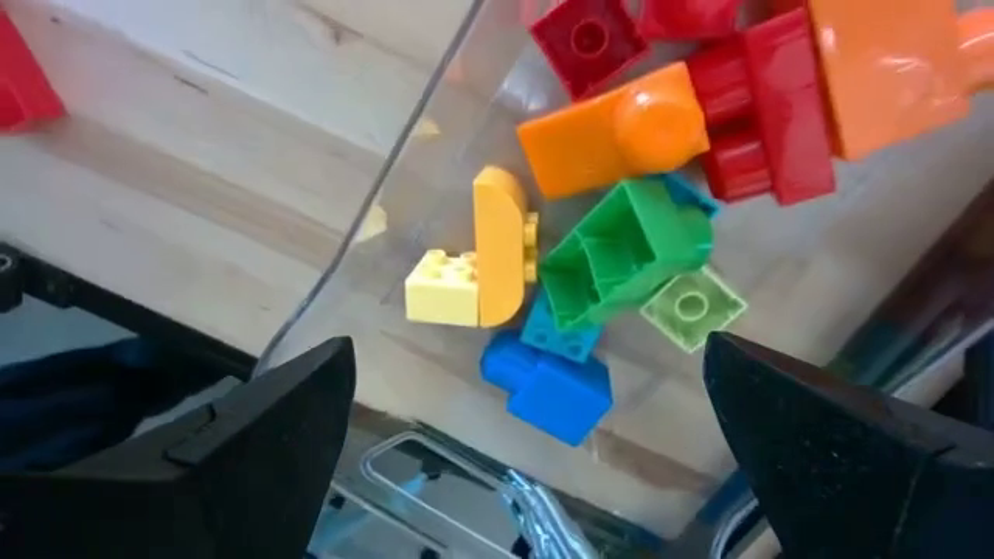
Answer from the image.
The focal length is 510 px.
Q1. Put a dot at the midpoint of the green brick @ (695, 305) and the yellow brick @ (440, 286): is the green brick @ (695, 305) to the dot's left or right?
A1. Right

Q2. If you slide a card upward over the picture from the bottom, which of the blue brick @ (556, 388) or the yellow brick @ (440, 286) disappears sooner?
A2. The blue brick

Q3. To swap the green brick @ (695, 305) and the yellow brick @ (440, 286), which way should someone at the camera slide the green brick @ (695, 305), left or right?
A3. Left

